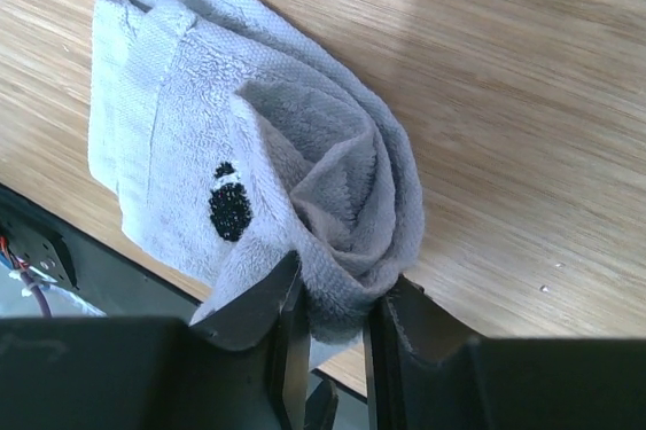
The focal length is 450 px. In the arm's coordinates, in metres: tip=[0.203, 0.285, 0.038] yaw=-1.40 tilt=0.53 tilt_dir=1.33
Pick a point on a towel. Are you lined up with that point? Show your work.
Towel: at (231, 124)
Spot straight below the gripper: (370, 206)
Offset right in the image ≈ -0.044 m
Offset up in the image ≈ 0.031 m
Image right, in the arm's axes = (cos(yaw), sin(yaw)) = (cos(-1.40), sin(-1.40)) = (0.170, -0.985)
Image up, in the arm's axes = (-sin(yaw), cos(yaw)) = (0.985, 0.170)
Move = offset right * image right + offset up * image up = -0.044 * (0.170, -0.985) + 0.031 * (0.985, 0.170) = (0.023, 0.049) m
Goal = tip + move = (0.203, 0.285) + (0.023, 0.049) = (0.226, 0.334) m
Length of the move = sqrt(0.023^2 + 0.049^2) = 0.054 m
Lined up (within 0.02 m)? 0.054 >= 0.02, so no
